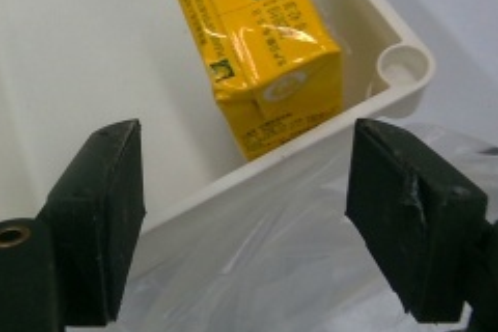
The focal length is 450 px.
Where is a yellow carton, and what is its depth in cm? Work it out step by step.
Location: (268, 48)
Opposite edges: (203, 63), (311, 6)
Apparent size = √((311 − 203)² + (63 − 6)²) = 122 px
Physical size ≈ 3.7 cm
Distance from the camera = focal length × physical size ÷ apparent size = 450 × 3.7 ÷ 122 = 13.6 cm
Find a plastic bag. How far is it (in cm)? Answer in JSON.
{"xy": [266, 310], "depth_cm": 20.6}
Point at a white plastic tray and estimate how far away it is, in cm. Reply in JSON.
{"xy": [73, 52], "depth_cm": 29.4}
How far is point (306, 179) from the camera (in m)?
0.172
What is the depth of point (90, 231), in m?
0.073
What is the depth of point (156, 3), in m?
0.292
